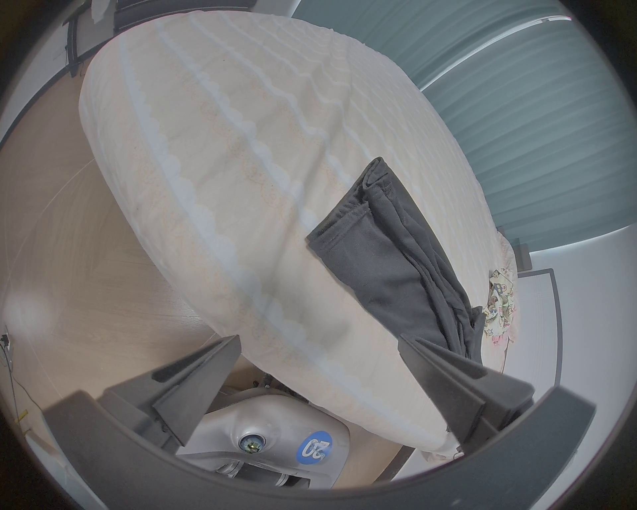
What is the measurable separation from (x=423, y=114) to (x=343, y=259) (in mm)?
799

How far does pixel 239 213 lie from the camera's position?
124mm

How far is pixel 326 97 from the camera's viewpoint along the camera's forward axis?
207 millimetres

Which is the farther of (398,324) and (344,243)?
(398,324)

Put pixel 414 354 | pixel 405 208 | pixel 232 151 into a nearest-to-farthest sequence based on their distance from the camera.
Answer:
1. pixel 414 354
2. pixel 232 151
3. pixel 405 208

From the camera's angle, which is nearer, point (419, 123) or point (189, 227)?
point (189, 227)

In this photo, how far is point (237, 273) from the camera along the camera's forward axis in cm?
11.7

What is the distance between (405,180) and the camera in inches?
10.53

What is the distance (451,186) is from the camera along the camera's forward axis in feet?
1.369

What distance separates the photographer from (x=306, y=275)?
14.4 cm

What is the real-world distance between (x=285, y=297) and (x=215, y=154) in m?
0.133

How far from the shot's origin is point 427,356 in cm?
6.2

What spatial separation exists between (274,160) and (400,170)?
0.749 ft

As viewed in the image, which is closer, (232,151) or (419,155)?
(232,151)

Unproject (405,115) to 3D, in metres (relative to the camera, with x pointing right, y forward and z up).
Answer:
(0.253, 0.375, 0.400)

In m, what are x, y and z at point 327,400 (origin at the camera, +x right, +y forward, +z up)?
(0.010, 0.139, -0.144)

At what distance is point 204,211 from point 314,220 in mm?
92

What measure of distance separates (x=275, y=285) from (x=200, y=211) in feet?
0.262

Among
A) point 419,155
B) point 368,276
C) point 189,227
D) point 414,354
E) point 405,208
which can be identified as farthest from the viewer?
point 419,155

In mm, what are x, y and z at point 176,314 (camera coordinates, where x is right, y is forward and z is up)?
(-425, 414, -177)

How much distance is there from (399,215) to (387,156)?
12.5cm

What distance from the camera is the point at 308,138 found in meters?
0.172

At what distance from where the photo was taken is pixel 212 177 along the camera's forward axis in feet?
0.382
